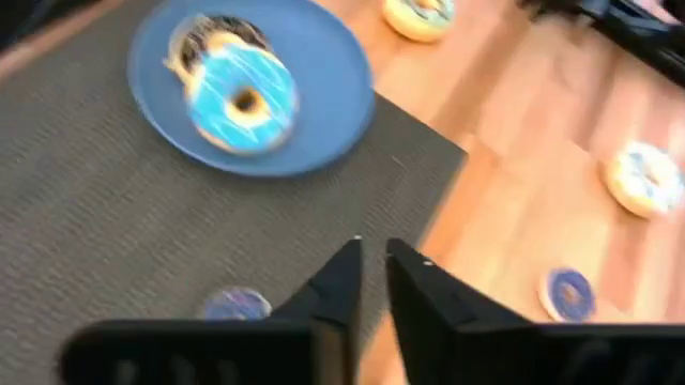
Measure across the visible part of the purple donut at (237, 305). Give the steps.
True size ≈ 5.0 cm
Opposite edges: (204, 303), (269, 303)
Size in pixels = 269 - 204 = 65 px
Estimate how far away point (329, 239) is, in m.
0.296
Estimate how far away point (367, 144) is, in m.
0.340
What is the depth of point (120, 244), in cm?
25.7
